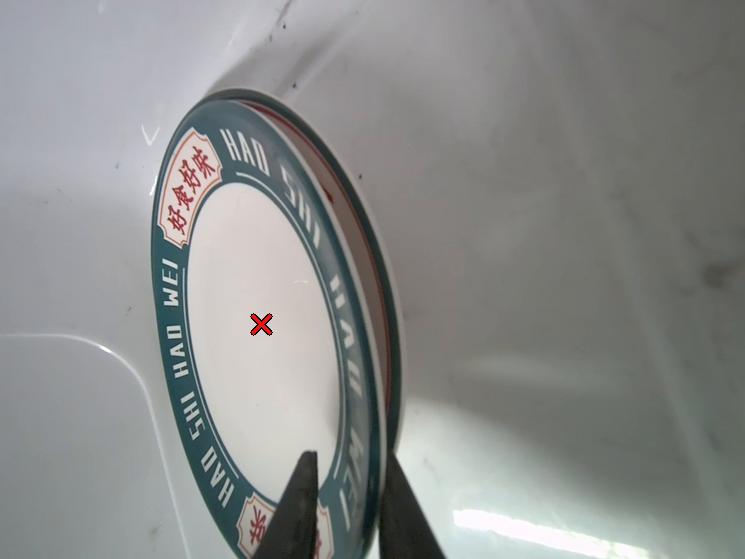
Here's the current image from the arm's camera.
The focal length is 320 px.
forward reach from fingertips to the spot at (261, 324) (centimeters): 5.6
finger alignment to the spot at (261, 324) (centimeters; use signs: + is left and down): 3.5, -0.9
